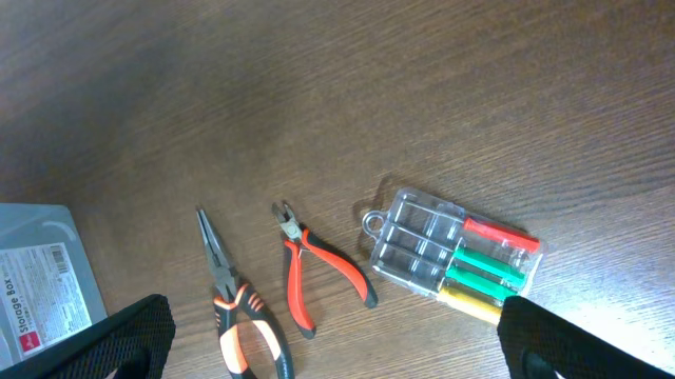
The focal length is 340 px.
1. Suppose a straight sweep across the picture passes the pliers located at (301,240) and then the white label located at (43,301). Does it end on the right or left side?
left
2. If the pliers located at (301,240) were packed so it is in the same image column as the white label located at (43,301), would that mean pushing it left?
yes
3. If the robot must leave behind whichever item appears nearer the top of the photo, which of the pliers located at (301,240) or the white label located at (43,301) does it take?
the white label
